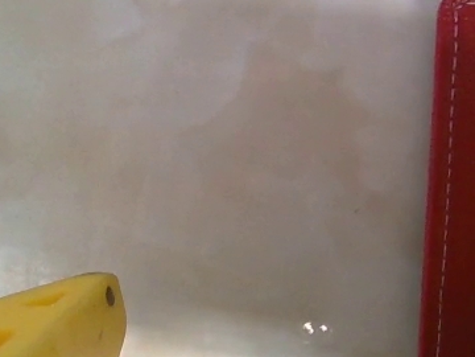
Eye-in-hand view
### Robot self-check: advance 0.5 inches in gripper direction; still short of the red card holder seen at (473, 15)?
yes

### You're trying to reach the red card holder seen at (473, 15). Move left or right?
Going by the photo, right.

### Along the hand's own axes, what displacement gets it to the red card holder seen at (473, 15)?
Go 1.2 inches to the right, 1.8 inches up and 1.1 inches forward.

